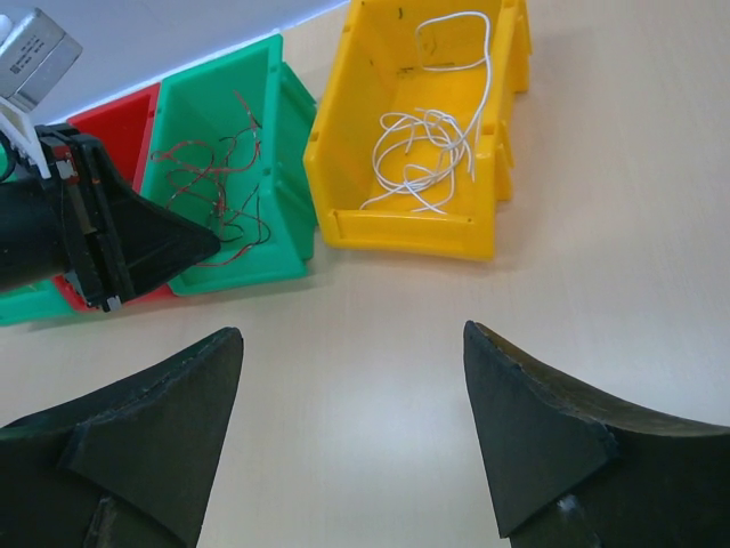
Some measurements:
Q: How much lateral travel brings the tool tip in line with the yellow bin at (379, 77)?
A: 0.016 m right
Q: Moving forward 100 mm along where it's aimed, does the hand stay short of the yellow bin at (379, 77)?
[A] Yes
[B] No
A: [A] Yes
